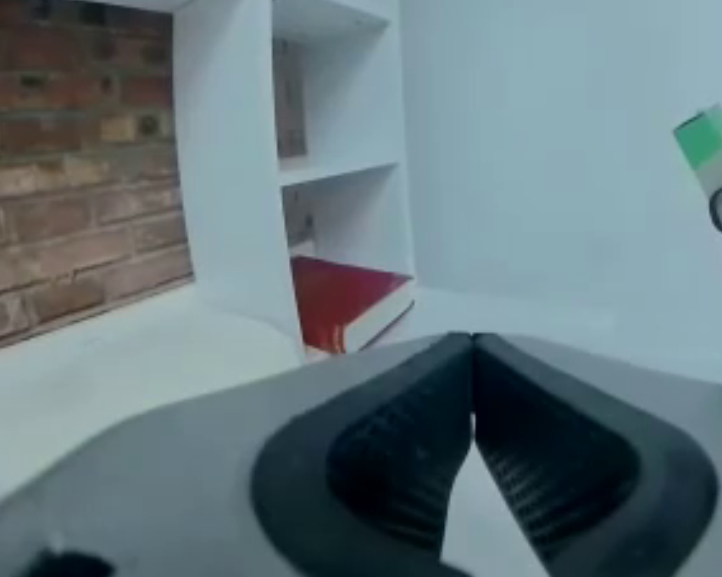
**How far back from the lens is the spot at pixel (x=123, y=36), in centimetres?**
Close to 50.9 centimetres.

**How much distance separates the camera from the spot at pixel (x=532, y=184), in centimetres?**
Somewhere near 78.9 centimetres.

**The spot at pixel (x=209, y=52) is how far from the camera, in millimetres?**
It's 444 millimetres away.

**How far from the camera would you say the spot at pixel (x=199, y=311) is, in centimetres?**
58.6 centimetres.

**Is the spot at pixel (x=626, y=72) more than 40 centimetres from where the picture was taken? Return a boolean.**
true

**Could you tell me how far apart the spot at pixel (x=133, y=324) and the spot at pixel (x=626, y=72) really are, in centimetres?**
About 97.7 centimetres, straight-line.

